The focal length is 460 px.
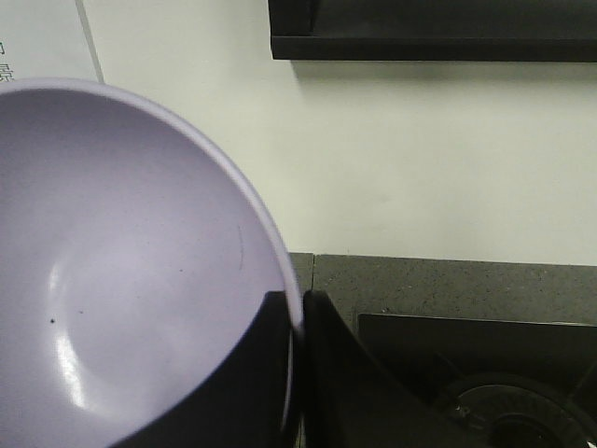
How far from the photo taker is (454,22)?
409 mm

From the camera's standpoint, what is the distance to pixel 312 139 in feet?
1.783

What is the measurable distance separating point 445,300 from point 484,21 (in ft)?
1.091

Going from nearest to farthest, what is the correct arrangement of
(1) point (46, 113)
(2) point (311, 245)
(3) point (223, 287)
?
(1) point (46, 113) → (3) point (223, 287) → (2) point (311, 245)

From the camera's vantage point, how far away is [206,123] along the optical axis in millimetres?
540

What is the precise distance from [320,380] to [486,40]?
15.53 inches

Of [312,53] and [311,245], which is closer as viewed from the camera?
[312,53]

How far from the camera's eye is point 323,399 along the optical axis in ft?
0.240

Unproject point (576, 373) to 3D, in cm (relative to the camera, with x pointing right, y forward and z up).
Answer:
(28.8, 49.5, -17.5)

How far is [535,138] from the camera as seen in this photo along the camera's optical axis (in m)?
0.525

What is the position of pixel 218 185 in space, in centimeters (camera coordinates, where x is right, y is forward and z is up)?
(-2.5, 14.1, 0.7)

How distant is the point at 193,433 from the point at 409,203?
1.811ft

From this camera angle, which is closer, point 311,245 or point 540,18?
point 540,18

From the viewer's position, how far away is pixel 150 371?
164mm

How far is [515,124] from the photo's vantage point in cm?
51.6

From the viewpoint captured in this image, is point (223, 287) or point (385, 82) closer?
point (223, 287)

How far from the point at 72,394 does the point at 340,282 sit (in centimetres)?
47.5

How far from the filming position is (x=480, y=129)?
52.2cm

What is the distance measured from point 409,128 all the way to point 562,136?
6.61 inches

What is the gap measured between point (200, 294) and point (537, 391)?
447 millimetres

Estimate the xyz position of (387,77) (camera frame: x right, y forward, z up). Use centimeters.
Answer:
(9.0, 49.2, 13.9)

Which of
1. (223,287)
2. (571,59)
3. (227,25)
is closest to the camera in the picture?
(223,287)

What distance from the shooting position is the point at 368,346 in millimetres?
534
